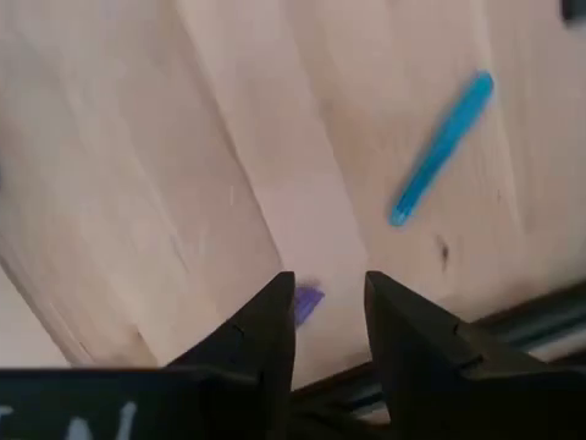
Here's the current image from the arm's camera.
**Tell me the end-effector-frame translation to the blue marker seen at (x=466, y=111). Report lengths in cm.**
right: 7.8; up: 4.0; forward: 11.8

